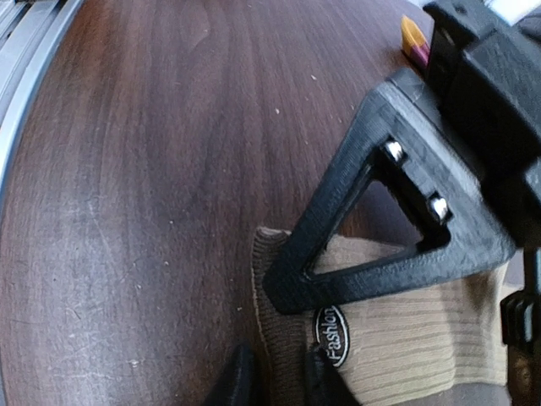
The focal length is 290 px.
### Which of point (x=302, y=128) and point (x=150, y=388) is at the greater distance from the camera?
point (x=302, y=128)

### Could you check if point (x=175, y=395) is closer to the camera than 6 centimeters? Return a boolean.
false

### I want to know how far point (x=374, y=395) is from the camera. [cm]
10.2 centimeters

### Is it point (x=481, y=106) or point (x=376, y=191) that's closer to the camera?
point (x=481, y=106)

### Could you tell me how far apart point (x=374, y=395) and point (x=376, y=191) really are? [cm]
10.5 centimeters

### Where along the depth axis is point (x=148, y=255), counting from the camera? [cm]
9.9 centimeters

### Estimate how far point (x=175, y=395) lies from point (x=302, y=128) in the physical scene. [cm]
14.0 centimeters

